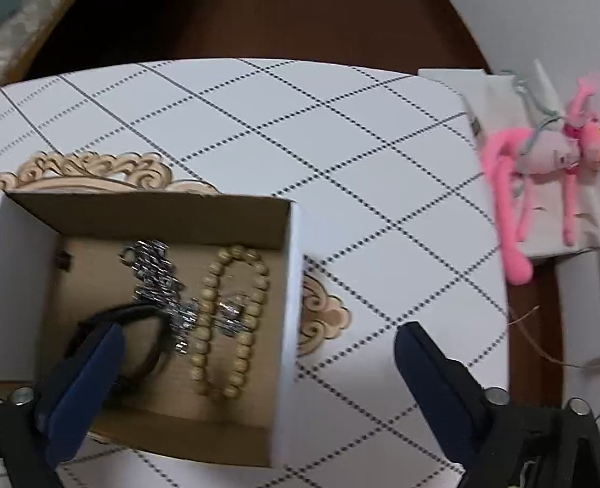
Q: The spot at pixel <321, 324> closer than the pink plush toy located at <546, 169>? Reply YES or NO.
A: YES
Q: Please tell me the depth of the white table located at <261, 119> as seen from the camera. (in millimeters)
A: 254 millimeters
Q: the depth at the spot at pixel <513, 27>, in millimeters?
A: 657 millimeters
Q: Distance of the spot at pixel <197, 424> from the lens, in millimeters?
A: 175 millimeters
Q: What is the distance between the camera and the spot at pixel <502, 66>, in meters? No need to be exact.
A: 0.77 meters
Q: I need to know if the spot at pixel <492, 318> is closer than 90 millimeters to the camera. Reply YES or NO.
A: NO
